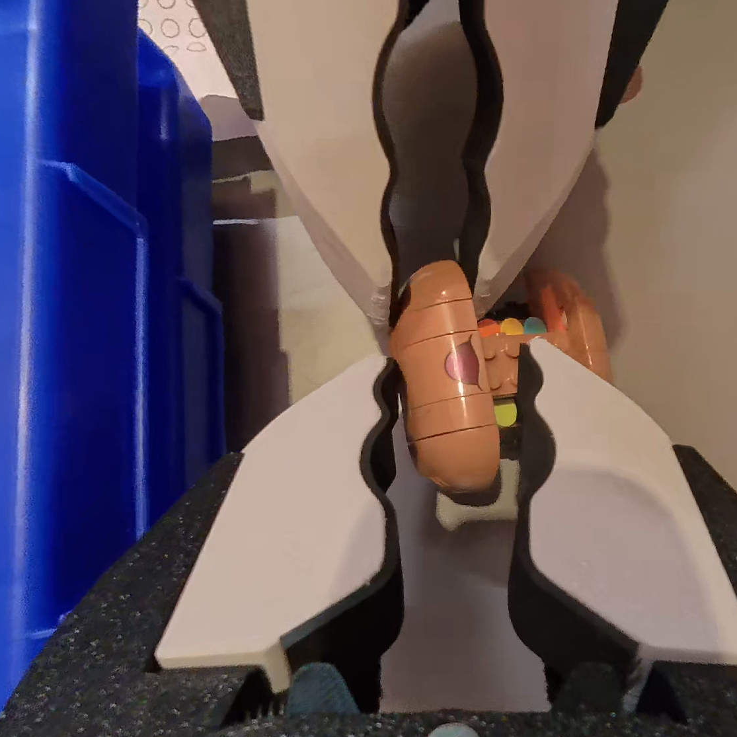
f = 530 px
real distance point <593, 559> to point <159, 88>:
16.8 centimetres
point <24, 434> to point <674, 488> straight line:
10.4 centimetres
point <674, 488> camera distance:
7.7 centimetres
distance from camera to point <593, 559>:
6.7 centimetres
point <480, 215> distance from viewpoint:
12.6 centimetres
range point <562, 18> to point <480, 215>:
4.1 centimetres
